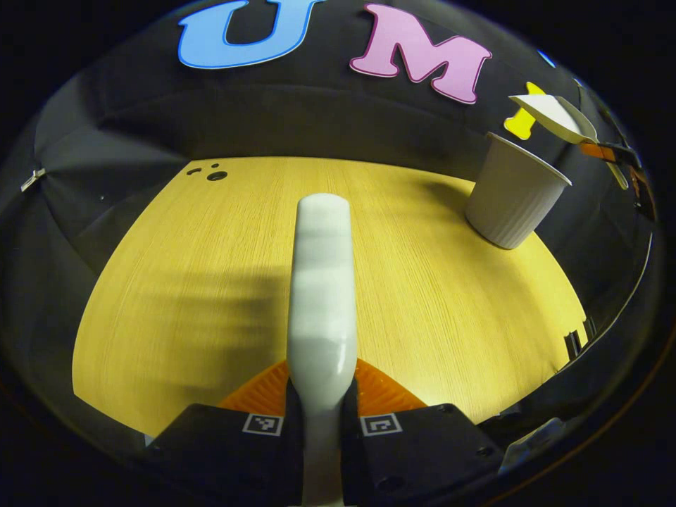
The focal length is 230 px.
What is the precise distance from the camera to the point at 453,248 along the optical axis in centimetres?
39.4

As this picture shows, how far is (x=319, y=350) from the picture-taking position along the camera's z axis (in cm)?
9.7

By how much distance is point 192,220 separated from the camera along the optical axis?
36.1 centimetres

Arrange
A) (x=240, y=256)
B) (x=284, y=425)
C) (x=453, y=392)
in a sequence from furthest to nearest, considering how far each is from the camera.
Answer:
(x=240, y=256), (x=453, y=392), (x=284, y=425)

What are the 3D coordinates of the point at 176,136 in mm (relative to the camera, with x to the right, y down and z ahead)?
(-445, -384, 433)

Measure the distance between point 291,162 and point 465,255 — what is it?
50.6cm

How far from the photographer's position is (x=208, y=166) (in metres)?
0.525

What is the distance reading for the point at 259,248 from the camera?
0.332 meters

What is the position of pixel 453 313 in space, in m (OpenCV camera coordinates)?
(0.173, 0.098, 0.291)

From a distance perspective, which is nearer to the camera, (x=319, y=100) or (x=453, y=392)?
(x=453, y=392)

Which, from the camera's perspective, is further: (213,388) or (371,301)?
(371,301)

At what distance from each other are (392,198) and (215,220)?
1.232 ft

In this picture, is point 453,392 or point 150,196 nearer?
point 453,392

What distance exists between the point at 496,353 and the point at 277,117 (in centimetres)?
71.2

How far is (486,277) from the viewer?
0.353m

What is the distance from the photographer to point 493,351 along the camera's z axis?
0.248m

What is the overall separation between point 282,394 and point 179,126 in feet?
2.285

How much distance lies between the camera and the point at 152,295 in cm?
24.0

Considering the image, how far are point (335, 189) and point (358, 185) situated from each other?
0.214 feet

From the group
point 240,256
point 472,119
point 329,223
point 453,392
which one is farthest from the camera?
point 472,119

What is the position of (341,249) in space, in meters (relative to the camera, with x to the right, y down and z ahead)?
(0.002, -0.002, 0.128)

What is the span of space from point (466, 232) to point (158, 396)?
2.043 feet

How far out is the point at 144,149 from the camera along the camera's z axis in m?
0.409
